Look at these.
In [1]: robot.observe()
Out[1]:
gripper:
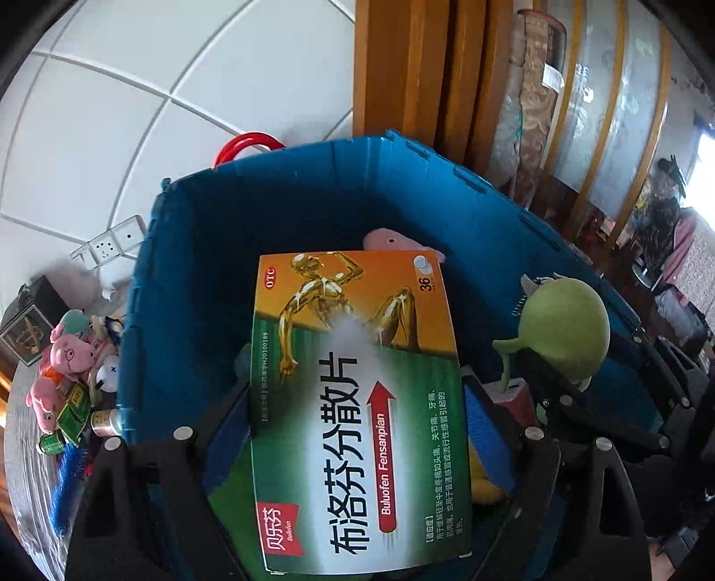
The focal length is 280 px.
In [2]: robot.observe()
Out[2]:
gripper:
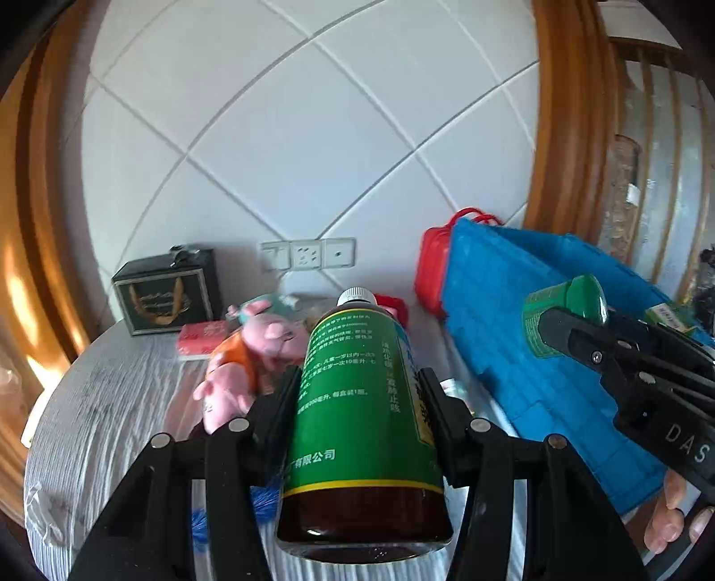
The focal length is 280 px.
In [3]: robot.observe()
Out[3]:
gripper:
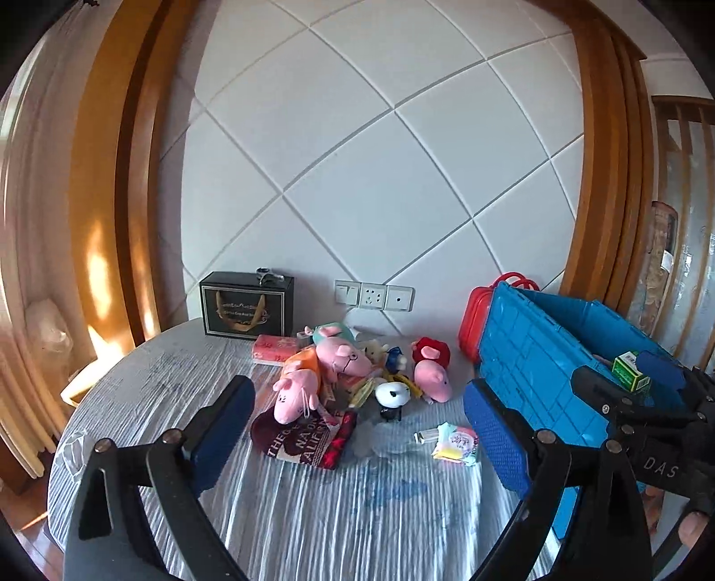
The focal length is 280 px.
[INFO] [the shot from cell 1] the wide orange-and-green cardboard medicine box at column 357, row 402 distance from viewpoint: 3.8 inches
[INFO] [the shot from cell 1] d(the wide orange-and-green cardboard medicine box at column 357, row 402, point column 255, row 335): 1.9 inches
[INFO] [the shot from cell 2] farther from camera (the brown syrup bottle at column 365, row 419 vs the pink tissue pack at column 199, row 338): The pink tissue pack
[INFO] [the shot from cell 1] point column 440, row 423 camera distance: 3.7 inches
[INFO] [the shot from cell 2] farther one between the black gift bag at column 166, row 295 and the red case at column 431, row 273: The red case
